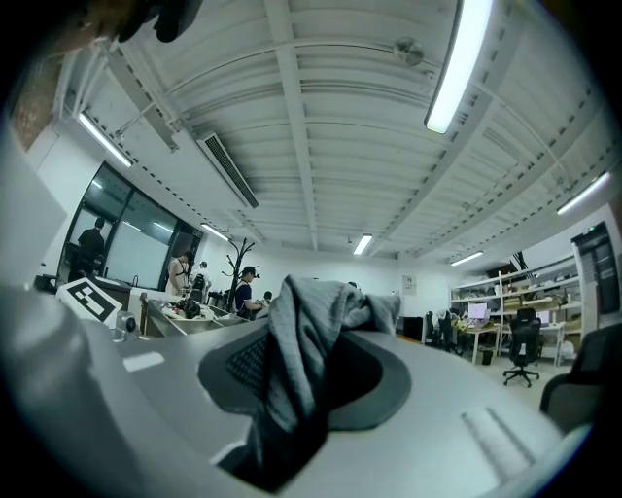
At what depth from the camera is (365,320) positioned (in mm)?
94

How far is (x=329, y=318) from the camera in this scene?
92 millimetres

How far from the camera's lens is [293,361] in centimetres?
7.1
